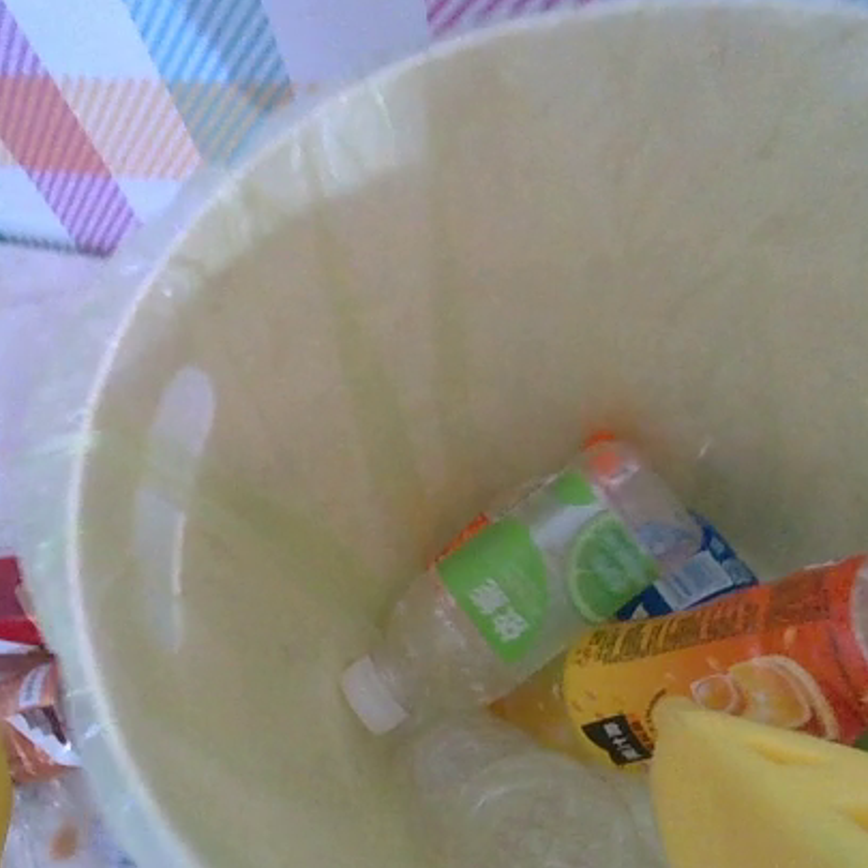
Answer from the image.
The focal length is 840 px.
Does the orange-label bottle at pixel 774,665 appear somewhere other than left of the photo's centre?
yes

If this shot were displayed unmirrored, unlike a selfie preview, is the green-label bottle at pixel 517,579 on the left or right of the orange-label bottle at pixel 774,665?
left

